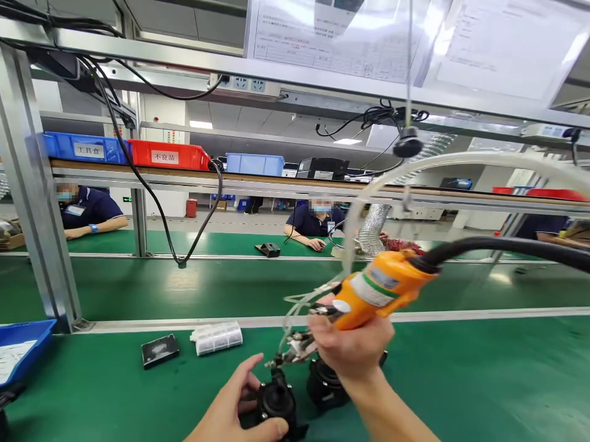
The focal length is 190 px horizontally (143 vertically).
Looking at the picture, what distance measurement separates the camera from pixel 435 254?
176 mm

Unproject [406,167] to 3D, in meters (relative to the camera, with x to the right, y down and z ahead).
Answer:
(0.141, -0.094, 0.291)

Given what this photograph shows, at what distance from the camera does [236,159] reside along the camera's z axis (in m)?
0.42

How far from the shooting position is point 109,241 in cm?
100.9

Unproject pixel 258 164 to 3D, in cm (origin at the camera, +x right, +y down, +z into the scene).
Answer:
(-8.2, -17.0, 42.3)

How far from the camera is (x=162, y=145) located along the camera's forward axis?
31.6cm

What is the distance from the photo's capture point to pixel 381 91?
374 millimetres

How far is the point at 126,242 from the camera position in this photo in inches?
43.38

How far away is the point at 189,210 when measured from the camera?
381.0 cm

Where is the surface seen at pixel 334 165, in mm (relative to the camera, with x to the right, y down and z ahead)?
(123, -242, 667)

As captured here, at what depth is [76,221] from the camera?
0.94 meters

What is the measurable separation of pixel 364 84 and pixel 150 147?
1.346 ft

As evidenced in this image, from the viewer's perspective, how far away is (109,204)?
1.03m

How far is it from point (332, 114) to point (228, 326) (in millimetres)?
787
